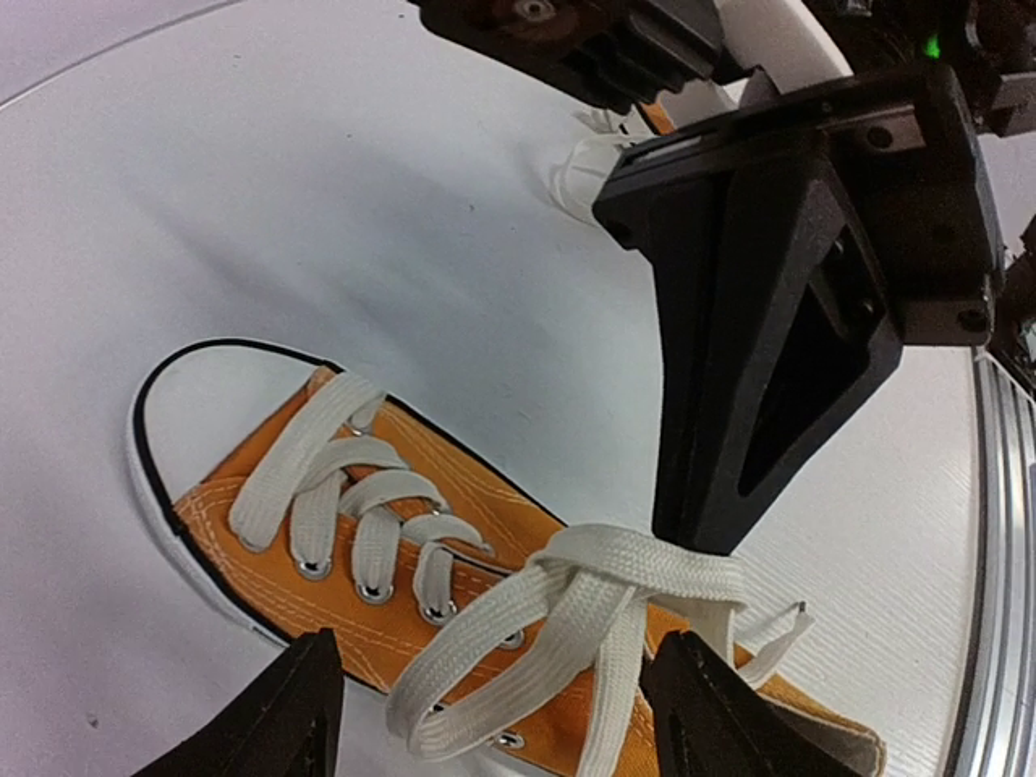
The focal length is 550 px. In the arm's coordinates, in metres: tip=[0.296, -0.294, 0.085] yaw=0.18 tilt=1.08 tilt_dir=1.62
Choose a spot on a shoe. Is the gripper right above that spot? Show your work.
Shoe: at (303, 497)
Where the gripper would land: (499, 660)
Gap right in the picture ≈ -0.046 m
Gap up in the picture ≈ 0.038 m
Picture right, in the arm's axes = (cos(yaw), sin(yaw)) = (cos(0.18), sin(0.18)) = (0.984, 0.179)
Picture up, in the arm's axes = (-sin(yaw), cos(yaw)) = (-0.179, 0.984)
Move = gap right × picture right + gap up × picture up = -0.046 × (0.984, 0.179) + 0.038 × (-0.179, 0.984) = (-0.052, 0.029) m
Target = tip + move = (0.296, -0.294) + (-0.052, 0.029) = (0.244, -0.265) m
Length of the move = √((-0.052)² + 0.029²) = 0.060 m
Lined up (within 0.02 m)? 0.060 ≥ 0.02, so no
